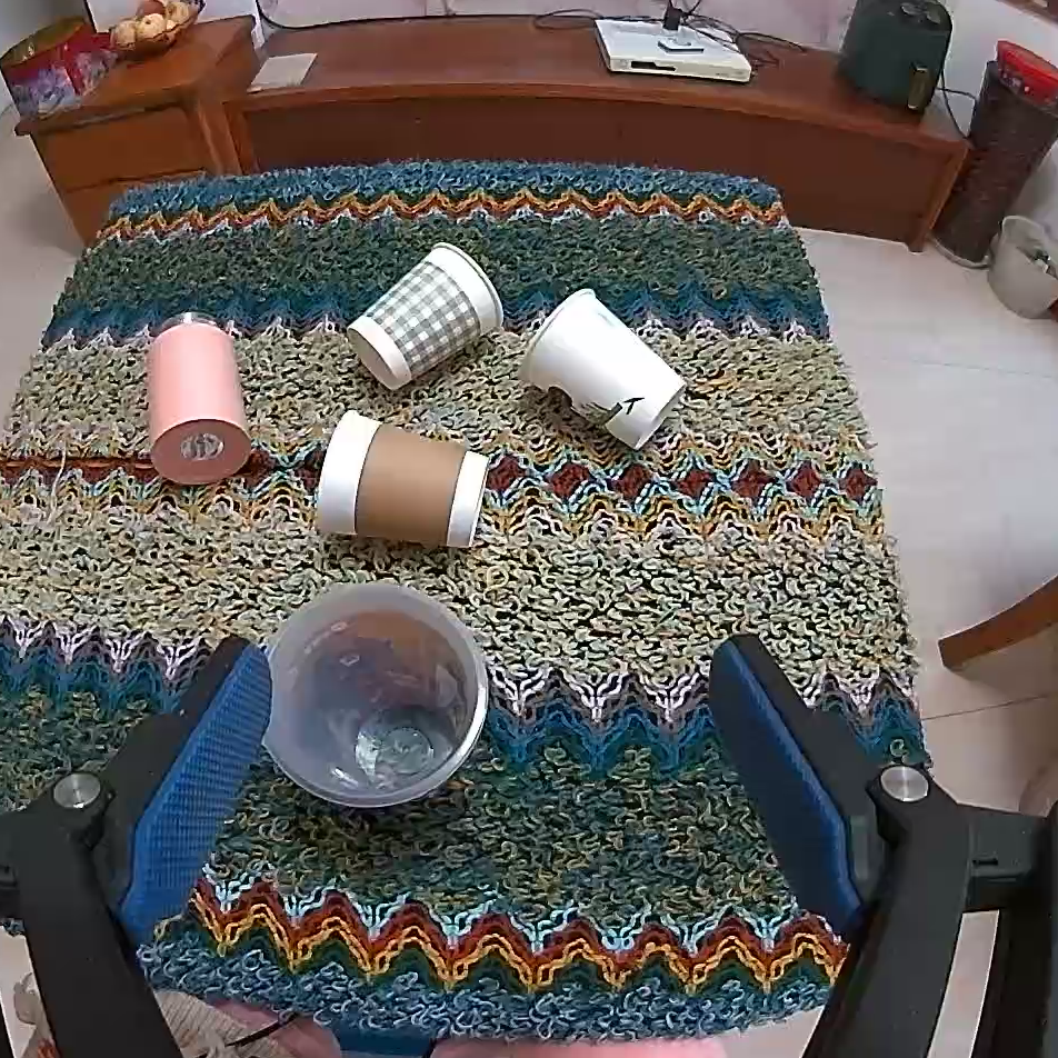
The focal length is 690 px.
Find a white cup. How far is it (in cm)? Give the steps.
Position in the image: (601, 368)
Opposite edges: (539, 326), (668, 412)
Size in pixels = sqrt((668 - 539)^2 + (412 - 326)^2) = 155 px
Actual size ≈ 9.1 cm
Depth = focal length * actual size / size in pixels = 690 * 9.1 / 155 = 40.5 cm
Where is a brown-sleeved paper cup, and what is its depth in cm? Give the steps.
Position in the image: (403, 493)
Opposite edges: (320, 469), (480, 497)
Size in pixels = sqrt((480 - 320)^2 + (497 - 469)^2) = 162 px
Actual size ≈ 8.5 cm
Depth = focal length * actual size / size in pixels = 690 * 8.5 / 162 = 36.2 cm
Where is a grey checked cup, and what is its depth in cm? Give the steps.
Position in the image: (427, 328)
Opposite edges: (400, 279), (448, 359)
Size in pixels = sqrt((448 - 400)^2 + (359 - 279)^2) = 93 px
Actual size ≈ 6.1 cm
Depth = focal length * actual size / size in pixels = 690 * 6.1 / 93 = 45.3 cm
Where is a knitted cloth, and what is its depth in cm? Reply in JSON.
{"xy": [594, 622], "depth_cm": 37.3}
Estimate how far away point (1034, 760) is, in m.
0.863
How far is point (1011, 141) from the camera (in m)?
1.180
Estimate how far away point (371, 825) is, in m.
0.318
